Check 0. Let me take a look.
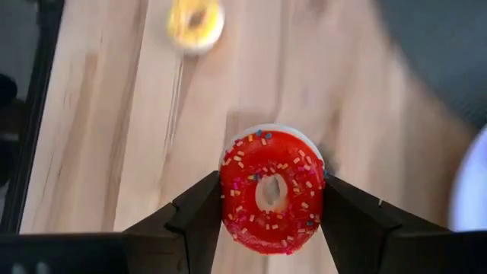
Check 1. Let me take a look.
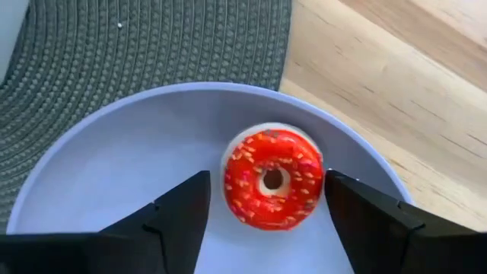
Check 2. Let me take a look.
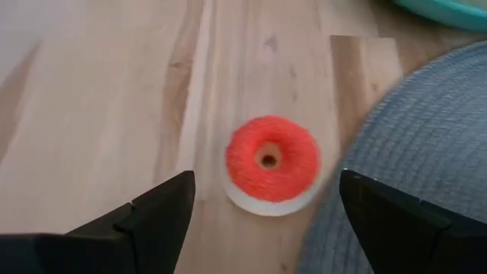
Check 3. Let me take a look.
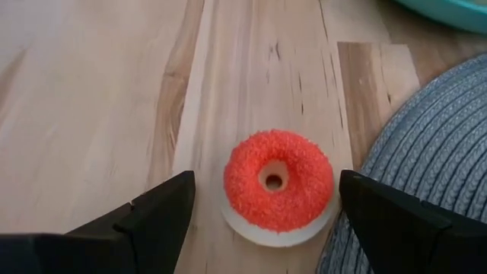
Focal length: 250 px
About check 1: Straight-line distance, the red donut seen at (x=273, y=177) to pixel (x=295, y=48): 6 cm.
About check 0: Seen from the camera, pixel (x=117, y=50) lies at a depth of 24 cm.
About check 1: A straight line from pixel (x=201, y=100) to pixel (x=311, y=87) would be 6 cm long.
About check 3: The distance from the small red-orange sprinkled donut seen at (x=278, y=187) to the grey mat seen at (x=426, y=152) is 8 cm.
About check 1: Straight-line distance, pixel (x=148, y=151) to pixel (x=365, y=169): 11 cm.
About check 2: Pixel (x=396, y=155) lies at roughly 14 cm from the camera.
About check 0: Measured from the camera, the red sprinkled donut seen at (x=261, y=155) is 9 cm away.
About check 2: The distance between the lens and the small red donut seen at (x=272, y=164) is 12 cm.
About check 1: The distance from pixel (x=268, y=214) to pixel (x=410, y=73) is 10 cm.
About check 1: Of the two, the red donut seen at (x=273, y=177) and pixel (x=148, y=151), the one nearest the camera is the red donut seen at (x=273, y=177).
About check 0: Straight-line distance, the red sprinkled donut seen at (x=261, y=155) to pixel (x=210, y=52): 15 cm.
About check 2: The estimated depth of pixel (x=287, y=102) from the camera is 15 cm.
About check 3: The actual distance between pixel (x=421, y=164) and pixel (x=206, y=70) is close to 13 cm.
